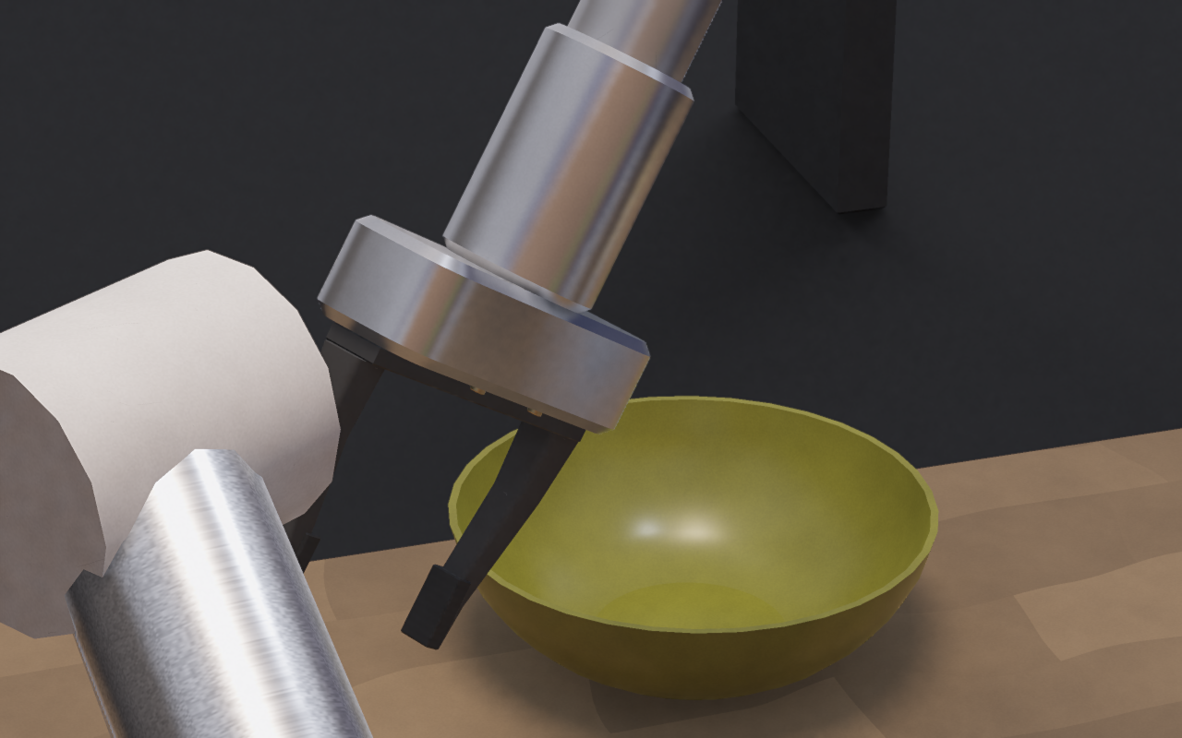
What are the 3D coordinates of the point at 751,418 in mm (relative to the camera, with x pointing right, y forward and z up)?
(66, 1500, -20)

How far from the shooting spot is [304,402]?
2.849 ft

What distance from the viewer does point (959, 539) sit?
1522 mm

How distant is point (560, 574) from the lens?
4.821 ft

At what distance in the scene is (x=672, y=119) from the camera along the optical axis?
113.6 centimetres

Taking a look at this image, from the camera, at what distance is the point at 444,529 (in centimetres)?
312.4

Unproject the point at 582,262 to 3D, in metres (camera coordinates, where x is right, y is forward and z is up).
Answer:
(-0.003, 1.132, 0.033)

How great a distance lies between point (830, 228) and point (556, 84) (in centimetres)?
257.2

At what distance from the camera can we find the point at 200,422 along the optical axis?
33.27 inches

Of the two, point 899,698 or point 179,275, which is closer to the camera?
point 179,275

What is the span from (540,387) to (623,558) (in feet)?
1.152

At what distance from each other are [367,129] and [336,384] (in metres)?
2.823

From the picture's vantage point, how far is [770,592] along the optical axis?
1.471m

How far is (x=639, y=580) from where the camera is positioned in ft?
4.853

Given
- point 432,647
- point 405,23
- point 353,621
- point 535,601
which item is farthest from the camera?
point 405,23

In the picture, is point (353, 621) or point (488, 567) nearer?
point (488, 567)

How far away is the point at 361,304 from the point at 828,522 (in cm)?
42.4
